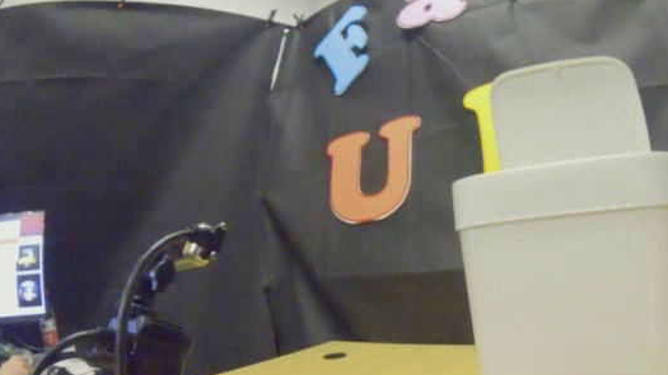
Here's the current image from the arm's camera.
[request] What is the distance between the surface at column 134, row 202 and the surface at column 372, row 151, measured point to point in cm? Leave out the unit.
[reply] 79.1
[request] Along the viewing direction, how far away is the surface at column 134, row 202 in cm? Leave out the unit.
[reply] 124.0
[request] What distance is the surface at column 405, row 191 from the camera at in cm? Leave out the unit.
[reply] 99.5
[request] Guess how far the surface at column 564, row 79 is from the lens. (in cm) Leave out the unit.
[reply] 43.3
[request] the surface at column 225, row 352 vs the surface at column 583, row 267, which is further away
[reply] surface at column 225, row 352
[request] Looking at this photo, is the surface at column 624, row 206 farther from the camera than the surface at column 372, row 151? (Y/N)
[reply] N
[request] Give the 3D distance separating the surface at column 225, row 352 and the surface at column 624, row 206. (in cm) Leave out the unit.
[reply] 113.2
[request] Give the 3D distance separating the surface at column 583, row 267 and the surface at column 564, row 79. (in cm) Leave out the unit.
[reply] 30.7
